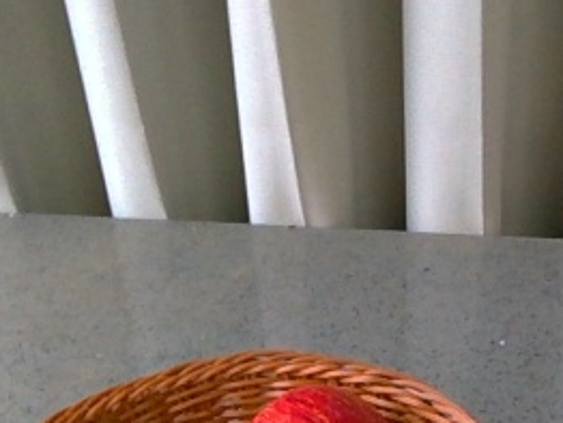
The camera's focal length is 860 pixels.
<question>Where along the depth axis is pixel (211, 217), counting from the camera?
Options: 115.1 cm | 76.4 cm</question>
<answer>76.4 cm</answer>
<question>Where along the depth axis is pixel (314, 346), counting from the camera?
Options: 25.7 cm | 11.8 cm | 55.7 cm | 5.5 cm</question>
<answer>55.7 cm</answer>
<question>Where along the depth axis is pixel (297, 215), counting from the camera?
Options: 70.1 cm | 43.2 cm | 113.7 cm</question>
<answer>70.1 cm</answer>
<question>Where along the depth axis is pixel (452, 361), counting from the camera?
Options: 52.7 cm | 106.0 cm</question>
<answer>52.7 cm</answer>
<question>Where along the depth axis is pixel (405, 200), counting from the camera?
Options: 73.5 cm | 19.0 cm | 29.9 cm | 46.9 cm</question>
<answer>73.5 cm</answer>
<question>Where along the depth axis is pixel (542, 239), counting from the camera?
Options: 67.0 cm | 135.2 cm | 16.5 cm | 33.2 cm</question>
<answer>67.0 cm</answer>
